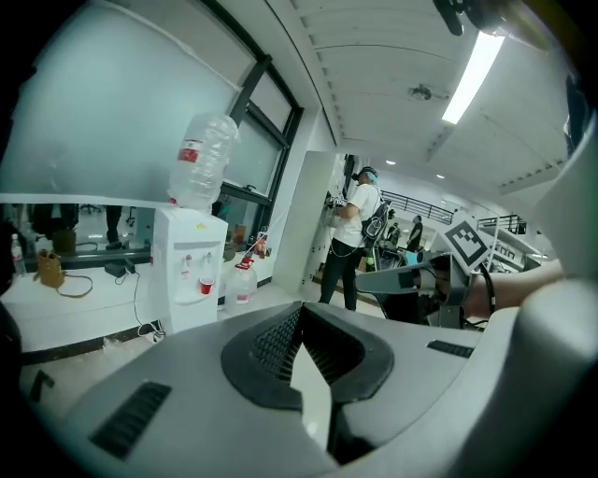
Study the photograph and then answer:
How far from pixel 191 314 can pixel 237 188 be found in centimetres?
119.6

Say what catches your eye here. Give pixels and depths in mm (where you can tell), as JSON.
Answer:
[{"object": "cup", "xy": [206, 286], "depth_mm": 636}, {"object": "water jug", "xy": [242, 279]}]

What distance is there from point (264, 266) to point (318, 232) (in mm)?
799

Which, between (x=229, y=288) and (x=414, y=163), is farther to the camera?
(x=414, y=163)

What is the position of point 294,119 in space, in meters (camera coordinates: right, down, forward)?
(-0.075, -1.805, 1.782)

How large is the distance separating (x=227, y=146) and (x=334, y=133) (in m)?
2.667

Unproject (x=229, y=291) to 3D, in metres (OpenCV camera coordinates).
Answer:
(-0.599, 0.460, 1.087)

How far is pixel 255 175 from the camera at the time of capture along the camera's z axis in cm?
156.8

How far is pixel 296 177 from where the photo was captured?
5.840 feet

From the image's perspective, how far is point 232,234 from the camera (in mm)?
1830

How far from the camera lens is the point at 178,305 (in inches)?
20.64

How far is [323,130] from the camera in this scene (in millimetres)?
2034

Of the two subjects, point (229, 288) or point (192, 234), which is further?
point (229, 288)

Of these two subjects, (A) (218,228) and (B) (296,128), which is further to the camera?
(B) (296,128)

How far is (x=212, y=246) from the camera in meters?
0.670

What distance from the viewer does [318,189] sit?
5.507ft

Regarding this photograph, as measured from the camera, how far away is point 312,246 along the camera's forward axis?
1.772 m

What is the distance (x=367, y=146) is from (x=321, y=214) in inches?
88.18
